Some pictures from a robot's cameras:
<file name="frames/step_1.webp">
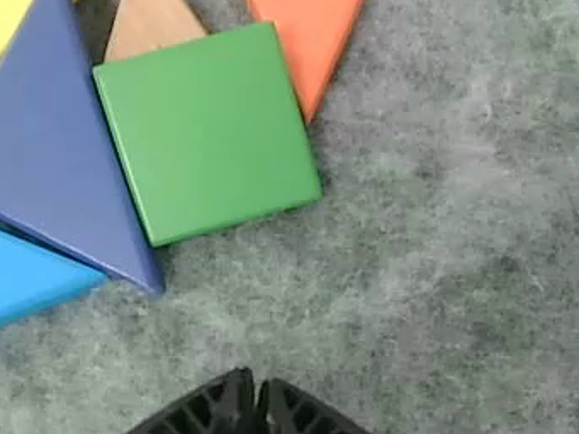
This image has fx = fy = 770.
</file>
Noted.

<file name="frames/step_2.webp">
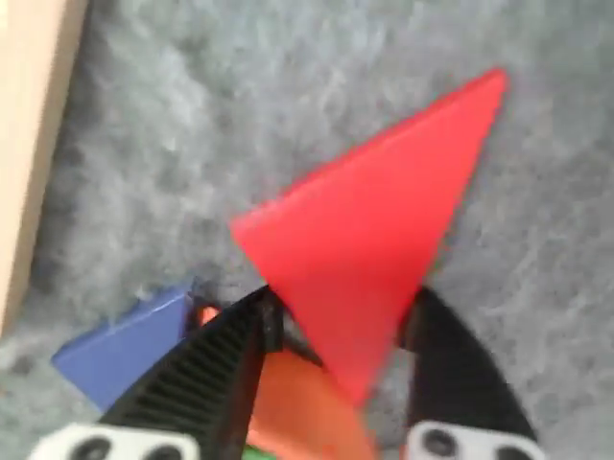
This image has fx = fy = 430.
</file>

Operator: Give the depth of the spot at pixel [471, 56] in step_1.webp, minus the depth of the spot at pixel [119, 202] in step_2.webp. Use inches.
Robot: 2.3 inches
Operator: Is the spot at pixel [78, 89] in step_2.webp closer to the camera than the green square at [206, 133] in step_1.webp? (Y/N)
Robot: Y
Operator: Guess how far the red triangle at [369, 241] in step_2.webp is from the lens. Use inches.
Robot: ~4.0 inches
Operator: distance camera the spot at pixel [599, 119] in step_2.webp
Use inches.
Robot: ~3.8 inches
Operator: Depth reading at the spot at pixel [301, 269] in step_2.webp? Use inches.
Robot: ~4.2 inches
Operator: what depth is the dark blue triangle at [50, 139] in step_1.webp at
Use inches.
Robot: ~5.8 inches
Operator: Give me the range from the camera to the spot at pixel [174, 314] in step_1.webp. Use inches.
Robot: ~5.8 inches
